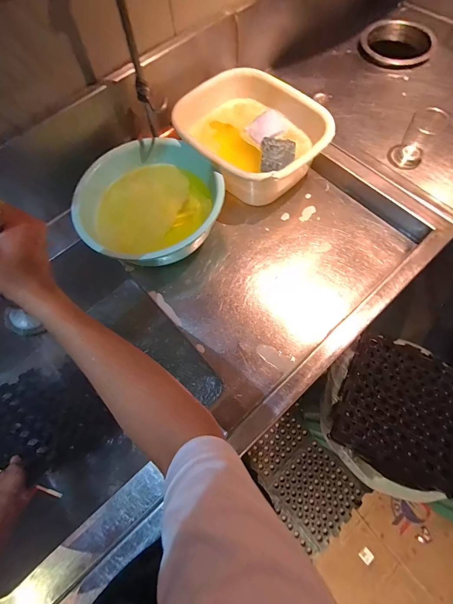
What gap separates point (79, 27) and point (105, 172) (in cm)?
24.8

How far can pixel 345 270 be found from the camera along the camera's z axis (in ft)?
2.088

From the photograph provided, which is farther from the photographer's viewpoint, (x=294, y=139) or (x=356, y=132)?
(x=356, y=132)

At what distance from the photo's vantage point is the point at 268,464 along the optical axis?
121.8 cm

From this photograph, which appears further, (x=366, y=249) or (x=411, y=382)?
(x=411, y=382)

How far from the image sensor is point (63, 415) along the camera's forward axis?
733mm

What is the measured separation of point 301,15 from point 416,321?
1326mm

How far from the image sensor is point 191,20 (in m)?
0.656

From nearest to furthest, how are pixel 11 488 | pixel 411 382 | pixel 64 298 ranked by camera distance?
1. pixel 64 298
2. pixel 11 488
3. pixel 411 382

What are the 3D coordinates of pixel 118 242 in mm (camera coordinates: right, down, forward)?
(-239, -132, 627)

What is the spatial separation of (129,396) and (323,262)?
0.510 m

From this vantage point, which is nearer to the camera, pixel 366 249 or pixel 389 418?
pixel 366 249

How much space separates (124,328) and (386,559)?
1309mm

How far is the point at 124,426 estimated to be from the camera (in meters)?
0.298

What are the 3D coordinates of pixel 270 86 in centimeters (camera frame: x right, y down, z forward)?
(10.6, -52.5, 69.0)

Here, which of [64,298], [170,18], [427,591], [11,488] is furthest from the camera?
[427,591]

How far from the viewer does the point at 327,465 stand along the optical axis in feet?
3.929

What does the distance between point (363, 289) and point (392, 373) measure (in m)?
0.299

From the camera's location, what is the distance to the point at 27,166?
0.633 meters

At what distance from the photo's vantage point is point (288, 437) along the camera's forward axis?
49.04 inches

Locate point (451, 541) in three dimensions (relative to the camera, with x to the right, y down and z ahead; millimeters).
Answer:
(861, 914, 1080)

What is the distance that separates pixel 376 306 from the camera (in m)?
0.550

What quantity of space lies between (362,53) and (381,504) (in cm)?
161.5
